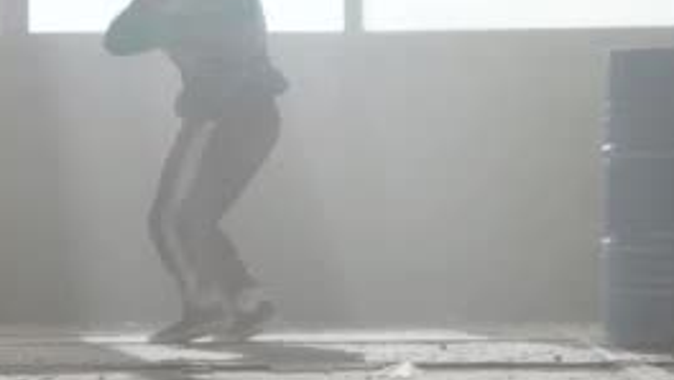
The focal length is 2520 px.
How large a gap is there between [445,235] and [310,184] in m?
0.65

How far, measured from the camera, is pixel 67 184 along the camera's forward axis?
11408 mm

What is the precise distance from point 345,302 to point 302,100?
92 centimetres

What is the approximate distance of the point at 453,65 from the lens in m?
11.3

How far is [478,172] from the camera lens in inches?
445

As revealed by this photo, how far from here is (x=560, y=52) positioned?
36.6ft

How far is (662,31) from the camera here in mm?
11041

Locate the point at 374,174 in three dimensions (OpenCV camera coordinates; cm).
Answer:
(17, -7, 1134)

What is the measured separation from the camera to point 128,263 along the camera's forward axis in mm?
11357

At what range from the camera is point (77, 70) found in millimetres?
11382

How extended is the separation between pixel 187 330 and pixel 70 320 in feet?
9.25

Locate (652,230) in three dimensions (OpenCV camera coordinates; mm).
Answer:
(1009, 131, 8076)

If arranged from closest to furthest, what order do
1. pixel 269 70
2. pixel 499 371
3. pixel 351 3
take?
1. pixel 499 371
2. pixel 269 70
3. pixel 351 3

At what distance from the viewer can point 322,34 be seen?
1123cm

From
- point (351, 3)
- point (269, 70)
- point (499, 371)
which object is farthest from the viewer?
point (351, 3)

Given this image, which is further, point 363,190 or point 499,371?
point 363,190

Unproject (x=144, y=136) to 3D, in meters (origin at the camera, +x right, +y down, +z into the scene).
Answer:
(-0.87, -0.24, 11.41)

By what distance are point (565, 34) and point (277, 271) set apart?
166 centimetres

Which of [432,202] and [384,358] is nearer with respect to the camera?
[384,358]

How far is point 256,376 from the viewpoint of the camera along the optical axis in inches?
249

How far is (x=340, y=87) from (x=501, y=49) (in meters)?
0.74

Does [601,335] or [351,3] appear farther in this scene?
[351,3]

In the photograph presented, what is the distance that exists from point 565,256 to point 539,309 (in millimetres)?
279
